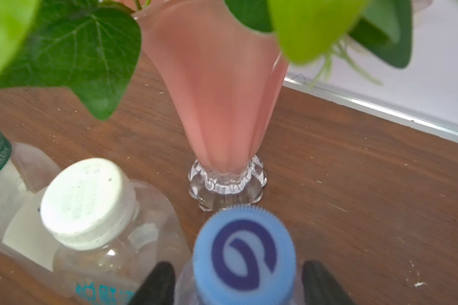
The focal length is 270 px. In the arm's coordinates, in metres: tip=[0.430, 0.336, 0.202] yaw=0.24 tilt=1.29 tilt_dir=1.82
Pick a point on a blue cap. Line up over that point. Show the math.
Blue cap: at (243, 253)
Going straight down, the gripper lands at: (228, 275)
Error right in the picture ≈ 0.005 m
Error up in the picture ≈ 0.002 m
Picture right, in the arm's axes = (cos(yaw), sin(yaw)) = (cos(0.24), sin(0.24)) = (0.971, 0.238)
Picture up, in the arm's axes = (-sin(yaw), cos(yaw)) = (-0.238, 0.971)
Move = error right × picture right + error up × picture up = 0.005 × (0.971, 0.238) + 0.002 × (-0.238, 0.971) = (0.004, 0.003) m
Target = tip + move = (0.430, 0.336) + (0.004, 0.003) = (0.434, 0.339) m
Length of the move = √(0.004² + 0.003²) = 0.005 m
Already lined up (within 0.02 m)? 0.005 < 0.02, so yes
